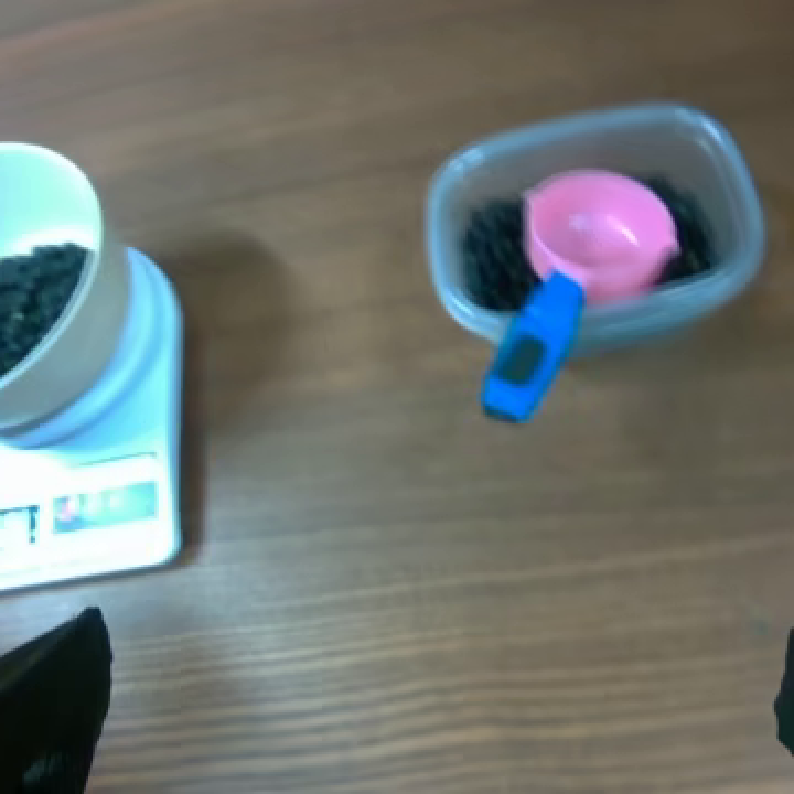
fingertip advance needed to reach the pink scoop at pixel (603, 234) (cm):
31.3
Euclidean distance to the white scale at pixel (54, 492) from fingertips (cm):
38.8
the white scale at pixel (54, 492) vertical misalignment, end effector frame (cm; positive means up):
-14.9
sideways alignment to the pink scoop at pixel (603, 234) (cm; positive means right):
+7.7
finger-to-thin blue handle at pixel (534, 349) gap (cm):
22.8
